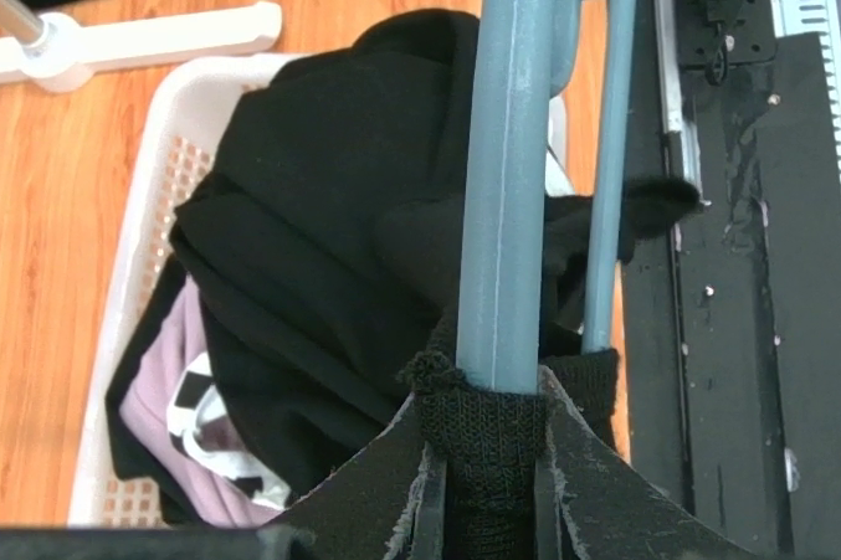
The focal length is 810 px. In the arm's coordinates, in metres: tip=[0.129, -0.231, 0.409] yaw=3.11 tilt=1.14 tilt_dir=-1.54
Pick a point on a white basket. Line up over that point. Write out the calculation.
White basket: at (144, 225)
Where the gripper would land: (493, 391)
Error right in the image ~ -0.258 m
Error up in the image ~ 0.145 m
Image right, in the arm's axes = (cos(yaw), sin(yaw)) = (cos(3.11), sin(3.11)) = (-1.000, 0.032)
Image up, in the arm's axes = (-sin(yaw), cos(yaw)) = (-0.032, -1.000)
Move = error right * image right + error up * image up = -0.258 * (-1.000, 0.032) + 0.145 * (-0.032, -1.000) = (0.253, -0.153) m
Target = tip + move = (0.129, -0.231) + (0.253, -0.153) = (0.382, -0.384) m
Length of the move = sqrt(0.253**2 + (-0.153)**2) = 0.296 m
Lined up before moving (within 0.02 m)? 0.296 >= 0.02, so no
